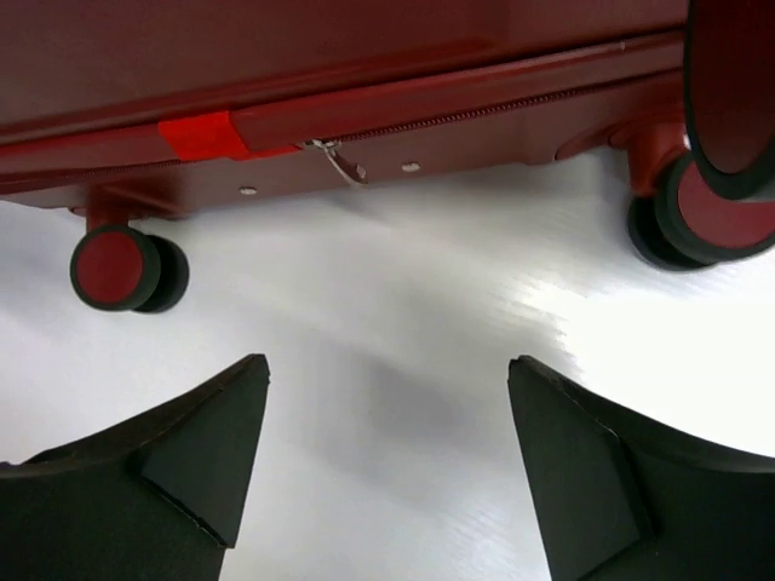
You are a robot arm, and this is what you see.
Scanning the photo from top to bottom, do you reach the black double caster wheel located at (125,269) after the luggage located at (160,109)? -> yes
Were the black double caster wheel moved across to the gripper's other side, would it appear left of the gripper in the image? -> no
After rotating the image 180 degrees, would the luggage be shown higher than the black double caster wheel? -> no
